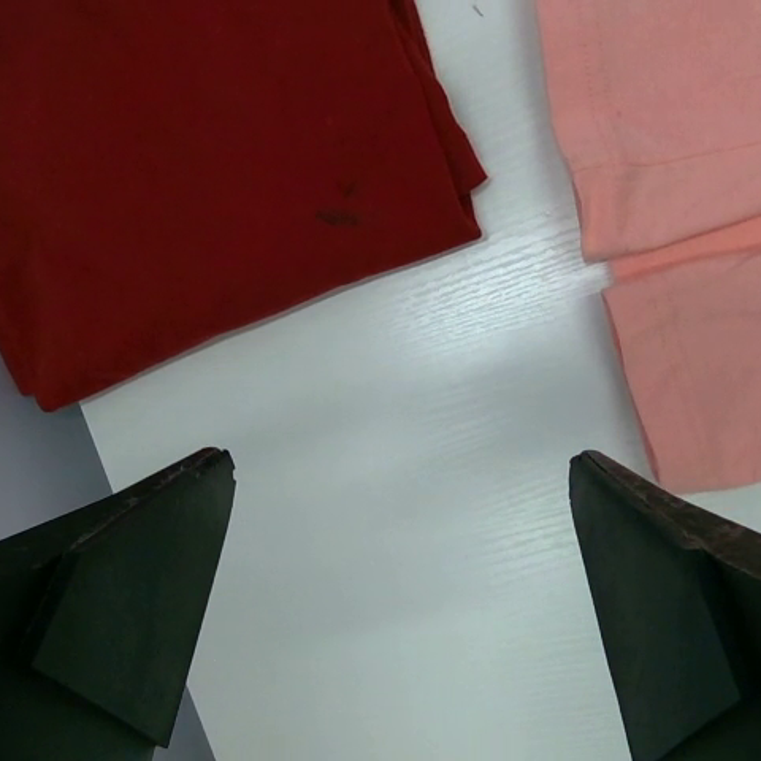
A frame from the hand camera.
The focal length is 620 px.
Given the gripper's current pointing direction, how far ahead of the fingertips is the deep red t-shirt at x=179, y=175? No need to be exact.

18 centimetres

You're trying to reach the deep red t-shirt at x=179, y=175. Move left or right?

Left

